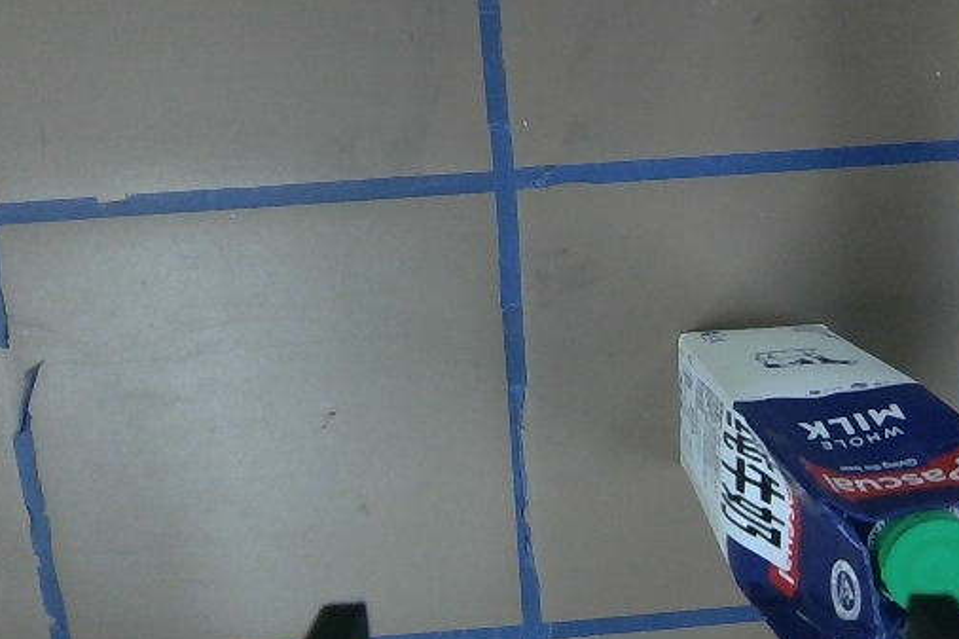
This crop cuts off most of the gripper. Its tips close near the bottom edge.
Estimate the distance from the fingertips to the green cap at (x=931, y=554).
13.7 cm
